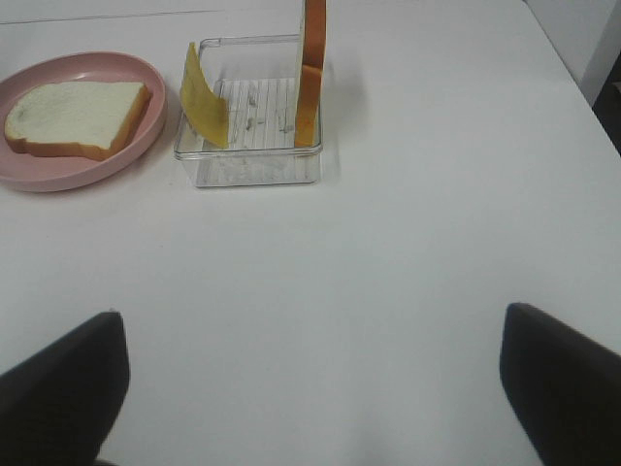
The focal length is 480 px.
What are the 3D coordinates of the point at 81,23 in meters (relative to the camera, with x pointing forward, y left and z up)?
(0.679, 0.318, 0.267)

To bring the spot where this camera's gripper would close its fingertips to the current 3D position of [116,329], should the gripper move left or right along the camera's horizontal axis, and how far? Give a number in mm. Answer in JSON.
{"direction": "left", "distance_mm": 45}

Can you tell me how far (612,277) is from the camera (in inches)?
14.82

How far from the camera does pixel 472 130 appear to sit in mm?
492

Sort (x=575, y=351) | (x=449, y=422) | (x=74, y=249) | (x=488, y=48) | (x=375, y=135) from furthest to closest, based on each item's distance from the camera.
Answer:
1. (x=488, y=48)
2. (x=375, y=135)
3. (x=74, y=249)
4. (x=449, y=422)
5. (x=575, y=351)

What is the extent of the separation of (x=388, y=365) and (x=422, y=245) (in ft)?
0.362

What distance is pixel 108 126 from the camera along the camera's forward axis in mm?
493

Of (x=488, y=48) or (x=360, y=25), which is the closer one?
(x=488, y=48)

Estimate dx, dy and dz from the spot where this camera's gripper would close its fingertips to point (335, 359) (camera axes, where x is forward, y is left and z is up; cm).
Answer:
(22.7, -1.7, -7.1)

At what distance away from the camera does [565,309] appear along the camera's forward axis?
14.25 inches

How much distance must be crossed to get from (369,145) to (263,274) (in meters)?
0.179

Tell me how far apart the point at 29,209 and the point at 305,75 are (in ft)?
0.944

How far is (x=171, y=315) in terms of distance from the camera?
38.0 centimetres

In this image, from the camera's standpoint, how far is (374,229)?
42.1cm

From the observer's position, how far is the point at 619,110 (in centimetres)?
50.7

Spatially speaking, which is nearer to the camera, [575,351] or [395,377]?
[575,351]

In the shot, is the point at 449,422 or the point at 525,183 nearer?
the point at 449,422

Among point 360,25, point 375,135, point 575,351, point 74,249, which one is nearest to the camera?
point 575,351

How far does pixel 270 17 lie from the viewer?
0.658m

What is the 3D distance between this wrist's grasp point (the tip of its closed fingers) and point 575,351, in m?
0.057

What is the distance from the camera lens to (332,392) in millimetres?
333

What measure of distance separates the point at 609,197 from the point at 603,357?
0.396 meters

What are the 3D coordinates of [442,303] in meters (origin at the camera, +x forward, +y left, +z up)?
(0.371, -0.101, -0.066)

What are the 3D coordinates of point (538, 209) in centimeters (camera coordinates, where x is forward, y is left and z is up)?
(42.3, -19.7, 0.6)

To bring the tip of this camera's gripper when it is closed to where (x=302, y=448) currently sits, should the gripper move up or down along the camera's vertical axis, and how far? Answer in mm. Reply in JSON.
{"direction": "down", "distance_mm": 117}

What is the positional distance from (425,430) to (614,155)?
319mm

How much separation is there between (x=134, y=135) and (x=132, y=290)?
0.625 feet
